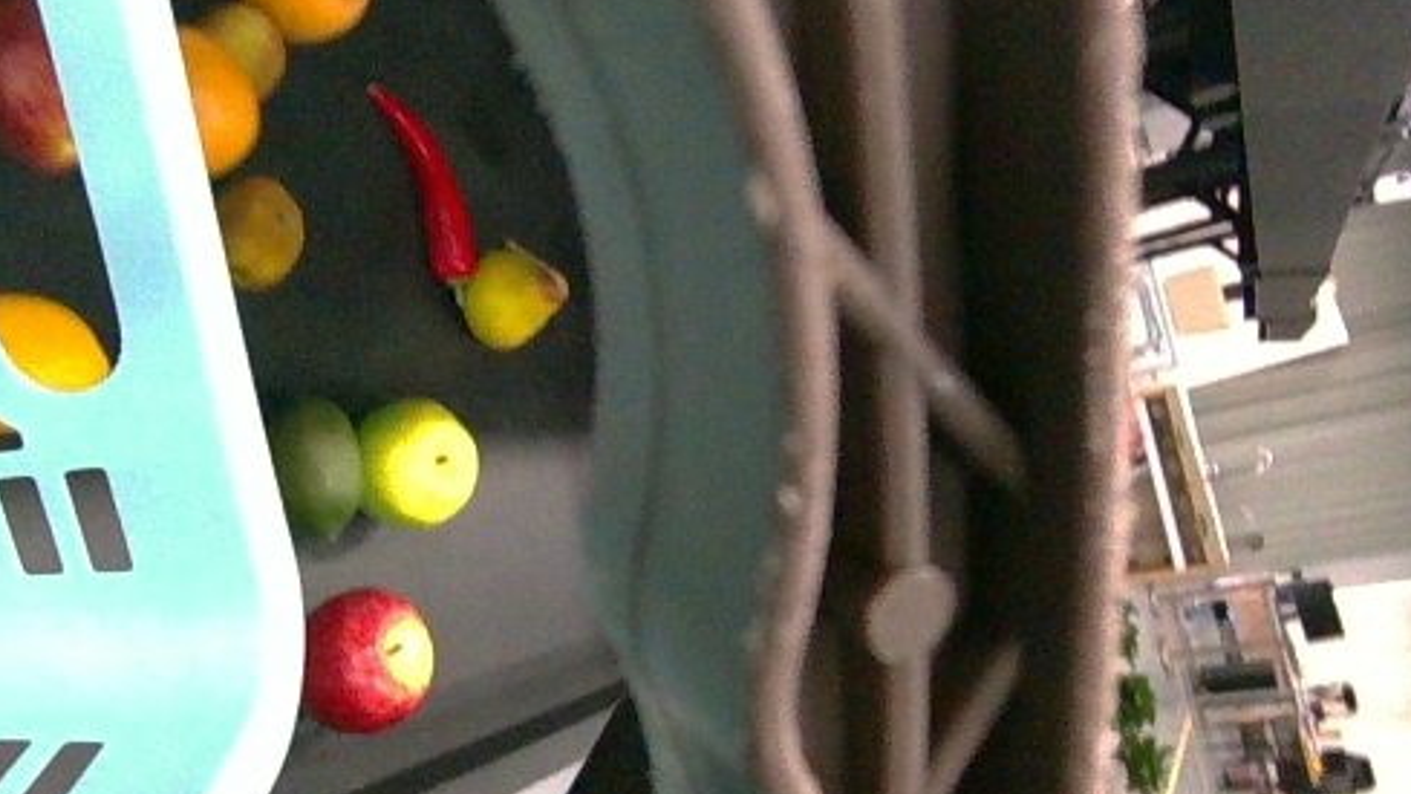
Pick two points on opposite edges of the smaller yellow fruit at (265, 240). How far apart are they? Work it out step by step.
Physical span ≈ 6.2 cm
Edge pixels: (249, 176), (276, 283)
Span in pixels = √((276 − 249)² + (283 − 176)²) = 110 px
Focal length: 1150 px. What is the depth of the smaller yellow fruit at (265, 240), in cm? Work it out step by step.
Distance = focal length × physical span ÷ span in pixels = 1150 × 6.2 ÷ 110 = 64.8 cm
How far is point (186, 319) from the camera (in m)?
0.223
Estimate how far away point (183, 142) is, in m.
0.217
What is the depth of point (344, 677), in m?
0.621
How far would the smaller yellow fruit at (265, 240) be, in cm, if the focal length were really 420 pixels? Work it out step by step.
Distance = focal length × physical span ÷ span in pixels = 420 × 6.2 ÷ 110 = 23.7 cm
